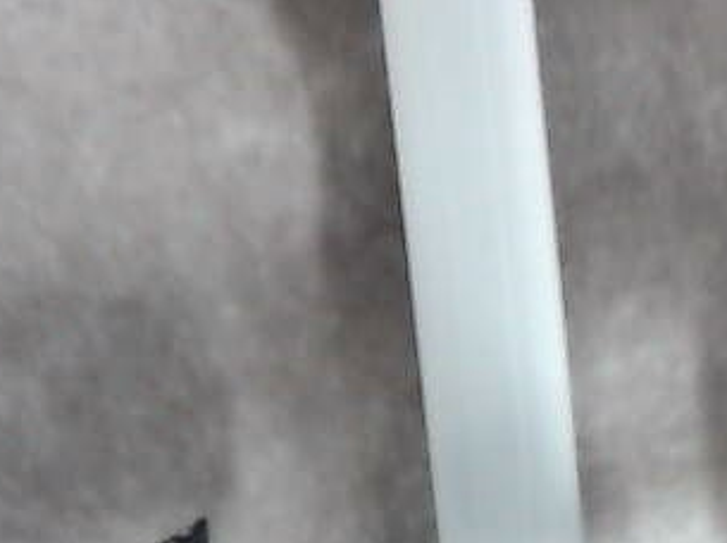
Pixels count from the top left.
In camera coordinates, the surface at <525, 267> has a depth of 127 mm.
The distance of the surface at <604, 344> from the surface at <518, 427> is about 25 mm.
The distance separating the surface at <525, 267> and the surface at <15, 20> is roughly 81 mm.
